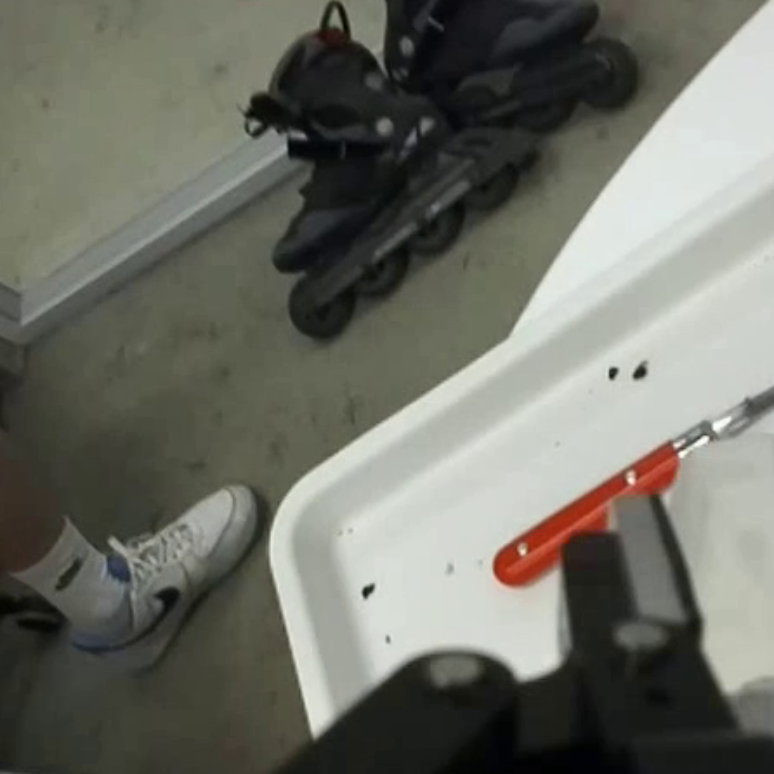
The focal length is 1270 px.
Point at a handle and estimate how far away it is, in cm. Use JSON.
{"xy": [524, 561], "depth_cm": 48.5}
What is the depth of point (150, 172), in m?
2.18
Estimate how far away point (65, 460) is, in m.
2.05
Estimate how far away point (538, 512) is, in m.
0.51
